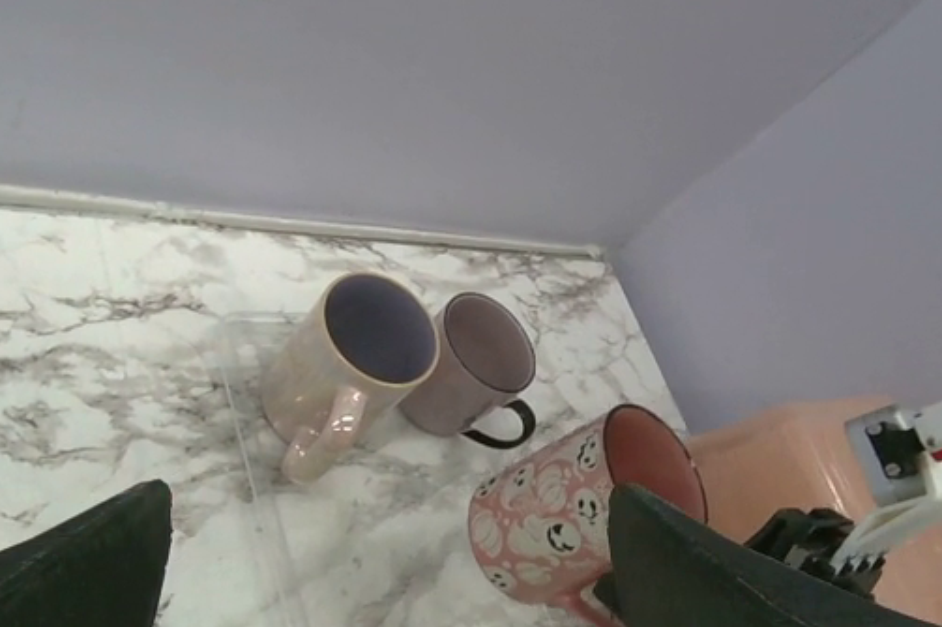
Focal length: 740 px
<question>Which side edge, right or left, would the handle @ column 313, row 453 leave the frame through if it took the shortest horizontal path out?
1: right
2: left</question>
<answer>2</answer>
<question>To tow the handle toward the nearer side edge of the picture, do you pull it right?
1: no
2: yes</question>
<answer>1</answer>
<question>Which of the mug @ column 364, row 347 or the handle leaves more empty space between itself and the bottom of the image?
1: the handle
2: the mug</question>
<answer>2</answer>
